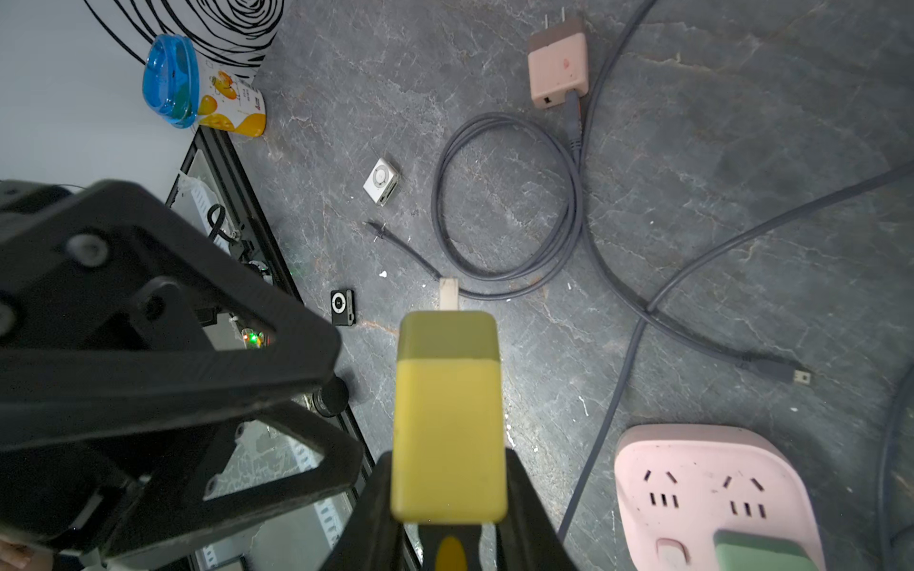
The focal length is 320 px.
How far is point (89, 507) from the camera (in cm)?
10.4
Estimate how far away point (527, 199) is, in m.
0.278
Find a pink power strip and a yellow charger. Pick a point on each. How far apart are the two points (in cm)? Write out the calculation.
Pink power strip: at (702, 478), depth ≈ 19.8 cm
Yellow charger: at (449, 484), depth ≈ 6.9 cm
Gap across the image ≈ 17.4 cm
Depth gap = 19.8 − 6.9 = 12.9 cm
Distance = √(gap across the image² + depth gap²) = √(17.4² + 12.9²) = 21.7 cm
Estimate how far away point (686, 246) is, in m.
0.223
